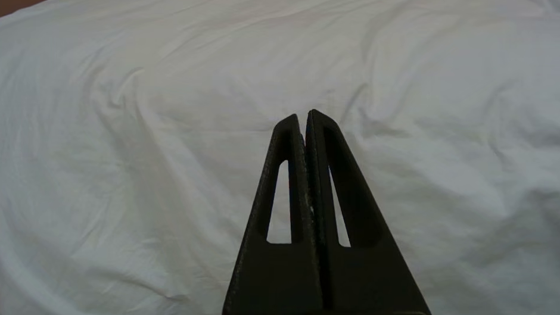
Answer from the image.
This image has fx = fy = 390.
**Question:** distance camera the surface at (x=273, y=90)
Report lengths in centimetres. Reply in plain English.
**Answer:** I'd estimate 46.3cm.

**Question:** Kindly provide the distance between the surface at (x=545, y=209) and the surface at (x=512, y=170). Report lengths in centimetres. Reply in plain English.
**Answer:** approx 5.4cm

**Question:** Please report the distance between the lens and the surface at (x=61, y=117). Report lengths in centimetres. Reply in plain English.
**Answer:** About 48.2cm from the camera.

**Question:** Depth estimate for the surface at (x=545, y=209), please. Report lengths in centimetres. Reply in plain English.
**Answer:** That's 42.8cm.

